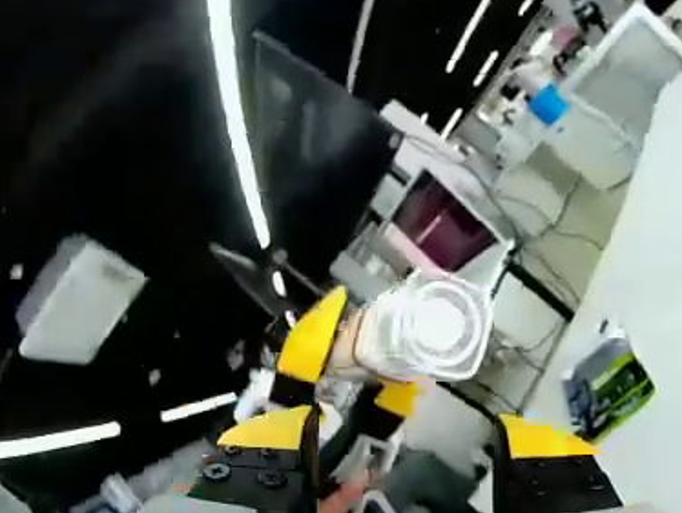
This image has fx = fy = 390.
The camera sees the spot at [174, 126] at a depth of 93.3 in.
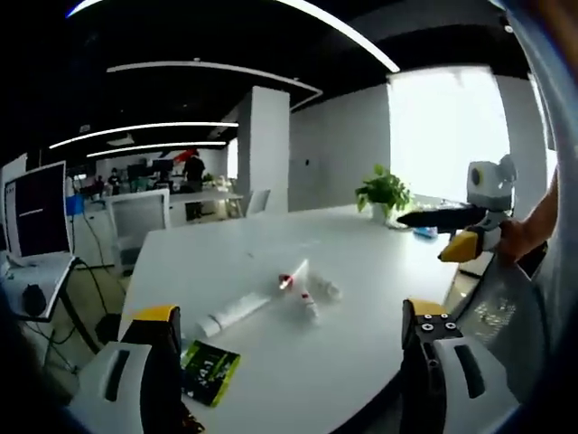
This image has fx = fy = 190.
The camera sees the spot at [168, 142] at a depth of 183.8 in.
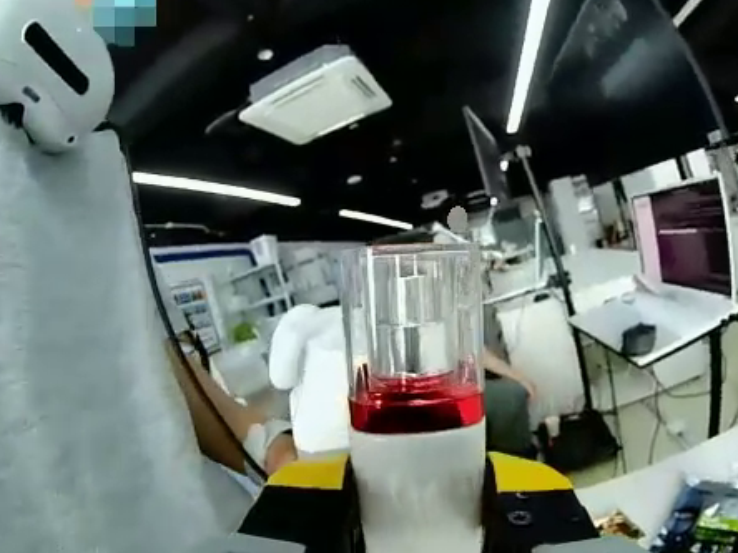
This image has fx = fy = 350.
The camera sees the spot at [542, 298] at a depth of 59.3 in.
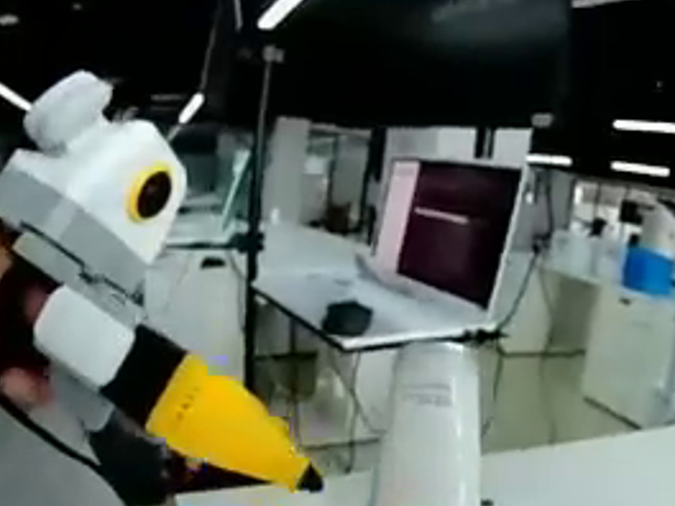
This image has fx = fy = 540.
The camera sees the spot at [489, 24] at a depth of 26.9 in.
